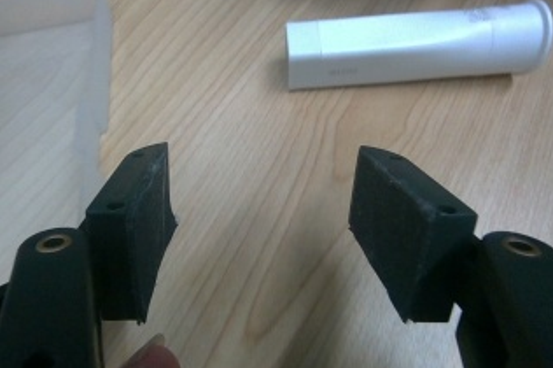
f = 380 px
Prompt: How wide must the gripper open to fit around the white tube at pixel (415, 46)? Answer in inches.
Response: 1.0 in.

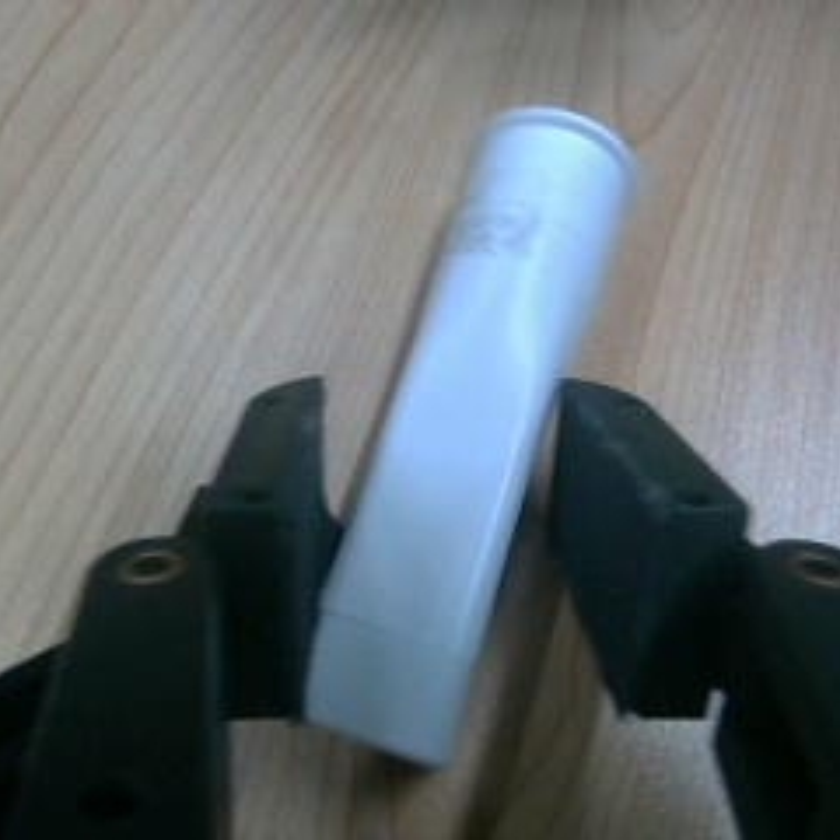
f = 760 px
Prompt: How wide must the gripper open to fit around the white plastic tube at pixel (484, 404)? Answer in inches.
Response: 0.7 in.

